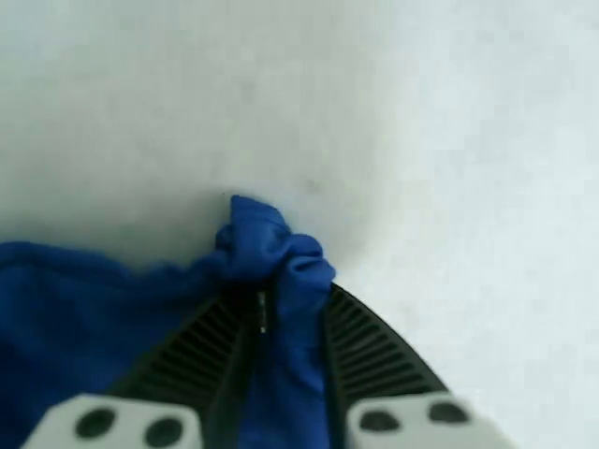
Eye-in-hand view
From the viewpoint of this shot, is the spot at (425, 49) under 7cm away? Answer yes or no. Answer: no
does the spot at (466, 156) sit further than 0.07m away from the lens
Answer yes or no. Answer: yes
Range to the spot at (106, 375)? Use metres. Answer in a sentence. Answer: Seen from the camera, the spot at (106, 375) lies at a depth of 0.123m.
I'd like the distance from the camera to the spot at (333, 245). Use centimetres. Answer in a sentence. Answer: The z-distance from the camera to the spot at (333, 245) is 11.9cm.
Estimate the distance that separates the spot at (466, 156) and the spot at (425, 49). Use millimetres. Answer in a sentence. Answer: The spot at (466, 156) and the spot at (425, 49) are 29mm apart.
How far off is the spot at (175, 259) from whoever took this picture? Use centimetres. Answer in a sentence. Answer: From the viewpoint of this photo, the spot at (175, 259) is 12.0cm away.
